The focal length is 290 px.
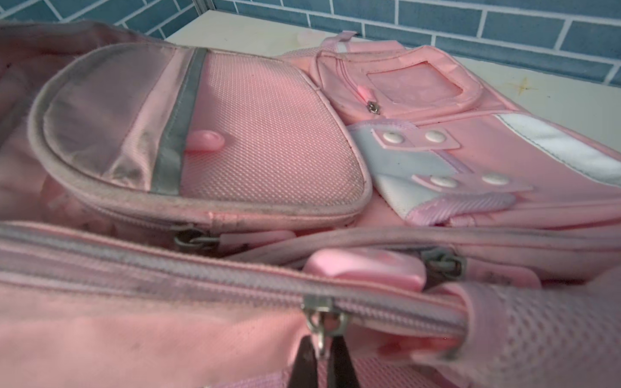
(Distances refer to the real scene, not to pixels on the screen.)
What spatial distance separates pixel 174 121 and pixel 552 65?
45.1cm

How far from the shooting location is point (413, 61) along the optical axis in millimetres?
316

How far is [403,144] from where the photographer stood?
20.8 cm

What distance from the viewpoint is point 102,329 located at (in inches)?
3.76

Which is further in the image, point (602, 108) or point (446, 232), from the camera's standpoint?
point (602, 108)

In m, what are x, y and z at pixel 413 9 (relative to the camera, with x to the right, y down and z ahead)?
(0.154, -0.257, 0.419)

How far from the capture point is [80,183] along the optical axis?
120mm

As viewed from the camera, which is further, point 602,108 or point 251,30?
point 251,30

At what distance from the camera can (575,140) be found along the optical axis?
0.685 ft

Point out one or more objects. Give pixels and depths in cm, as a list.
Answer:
- student bag [270, 146]: 16.9 cm

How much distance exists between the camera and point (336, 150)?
0.170 metres

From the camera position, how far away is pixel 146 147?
0.475 feet

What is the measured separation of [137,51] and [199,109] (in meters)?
0.088

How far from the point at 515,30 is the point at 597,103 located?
5.02 inches

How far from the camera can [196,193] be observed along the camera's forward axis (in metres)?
0.137

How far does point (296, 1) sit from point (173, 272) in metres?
0.579

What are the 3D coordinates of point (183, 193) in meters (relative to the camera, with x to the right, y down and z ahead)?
(-0.059, 0.000, 0.137)

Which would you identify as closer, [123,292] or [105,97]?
[123,292]
